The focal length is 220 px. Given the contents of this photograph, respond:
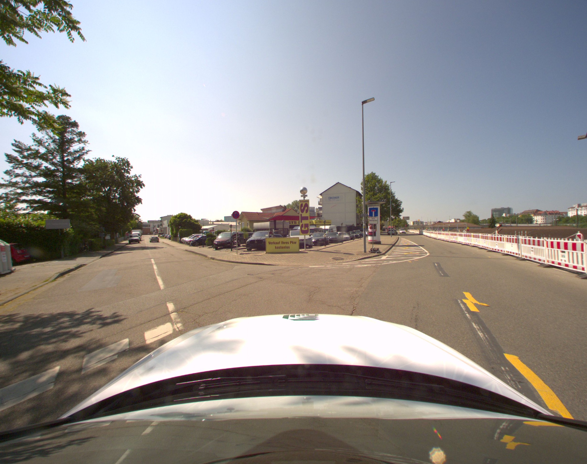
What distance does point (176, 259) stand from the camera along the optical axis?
1486 cm

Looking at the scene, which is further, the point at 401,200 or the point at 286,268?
the point at 401,200

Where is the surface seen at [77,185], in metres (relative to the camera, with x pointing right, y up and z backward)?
(-24.56, 4.96, -24.47)

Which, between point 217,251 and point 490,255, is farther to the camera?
point 217,251

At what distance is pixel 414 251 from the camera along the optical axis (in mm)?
15438

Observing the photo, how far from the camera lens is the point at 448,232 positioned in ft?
82.0

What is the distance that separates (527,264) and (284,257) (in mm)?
11228

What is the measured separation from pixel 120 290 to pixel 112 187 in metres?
39.6

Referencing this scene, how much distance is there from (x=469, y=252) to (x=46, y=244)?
2946cm

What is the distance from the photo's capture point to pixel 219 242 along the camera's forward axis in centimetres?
2145

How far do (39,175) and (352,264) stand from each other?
111 ft

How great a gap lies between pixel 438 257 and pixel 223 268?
11122mm

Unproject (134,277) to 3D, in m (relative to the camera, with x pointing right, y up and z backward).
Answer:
(-6.32, -1.79, -8.49)

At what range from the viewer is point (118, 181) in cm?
3197

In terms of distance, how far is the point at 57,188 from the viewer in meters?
23.5

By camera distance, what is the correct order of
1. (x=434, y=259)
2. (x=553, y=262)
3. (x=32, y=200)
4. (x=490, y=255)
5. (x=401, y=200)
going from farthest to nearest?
(x=401, y=200) → (x=32, y=200) → (x=490, y=255) → (x=434, y=259) → (x=553, y=262)

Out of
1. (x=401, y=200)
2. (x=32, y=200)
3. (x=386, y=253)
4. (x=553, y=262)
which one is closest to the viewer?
(x=553, y=262)

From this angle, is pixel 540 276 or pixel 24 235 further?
pixel 24 235

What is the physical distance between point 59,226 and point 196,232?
3310 cm

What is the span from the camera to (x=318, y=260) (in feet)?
41.2

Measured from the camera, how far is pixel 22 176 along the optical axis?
2262cm

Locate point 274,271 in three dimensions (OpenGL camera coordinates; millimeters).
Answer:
(-951, -1673, -9016)

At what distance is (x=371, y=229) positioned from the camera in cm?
2257
